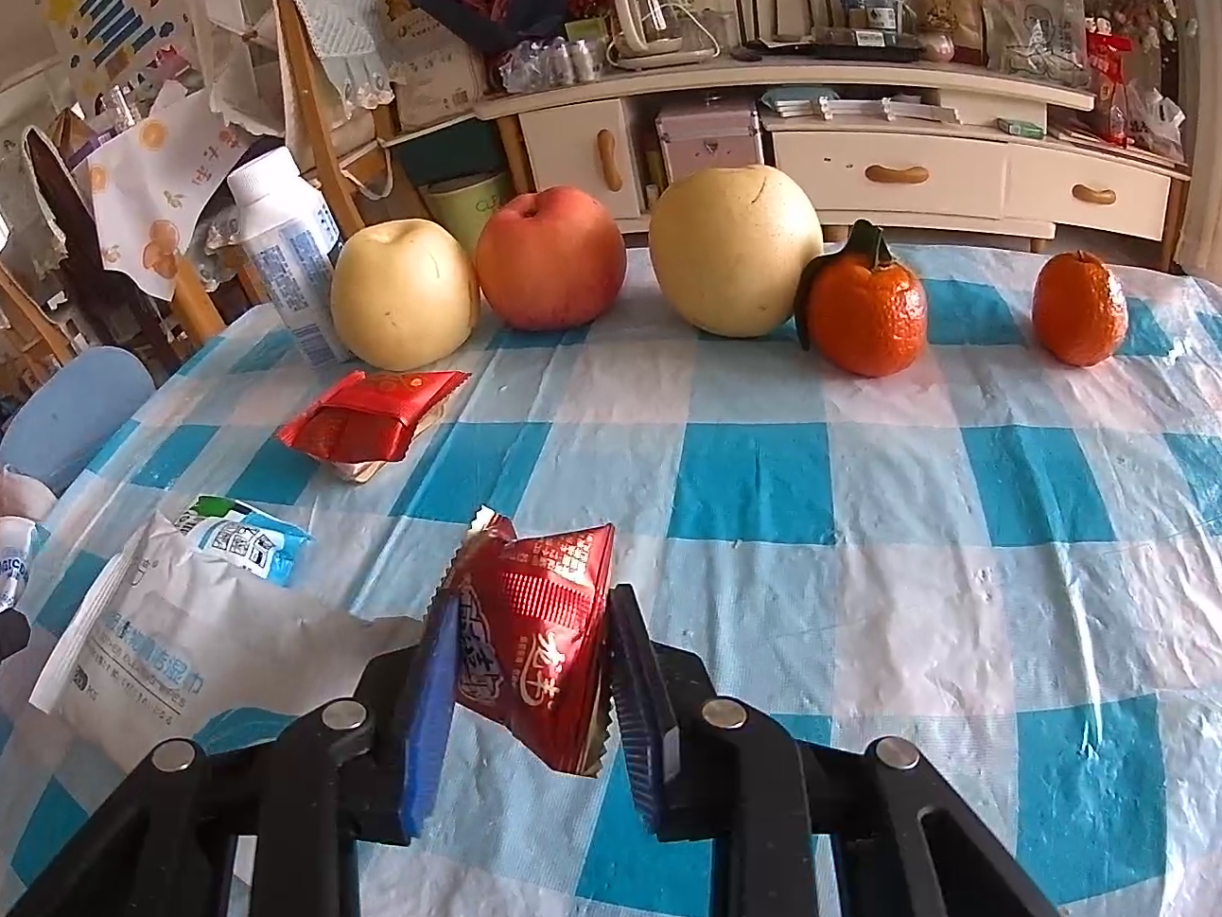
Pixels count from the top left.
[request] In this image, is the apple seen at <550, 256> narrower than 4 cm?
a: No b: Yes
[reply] a
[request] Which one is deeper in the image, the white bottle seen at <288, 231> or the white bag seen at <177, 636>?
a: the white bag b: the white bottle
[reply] b
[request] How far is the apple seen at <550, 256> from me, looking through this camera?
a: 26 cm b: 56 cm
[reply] a
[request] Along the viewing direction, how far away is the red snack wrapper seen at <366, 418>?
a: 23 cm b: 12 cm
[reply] a
